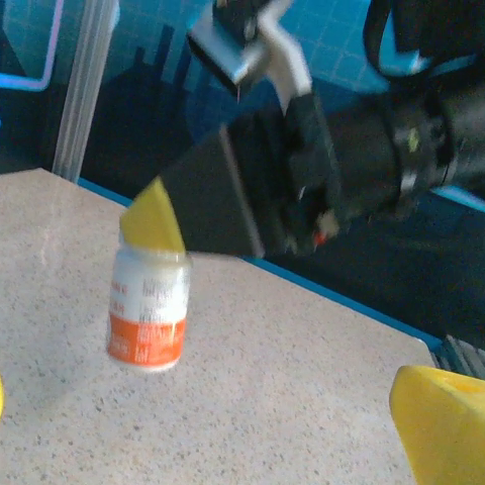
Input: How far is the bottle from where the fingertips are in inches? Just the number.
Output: 4.4
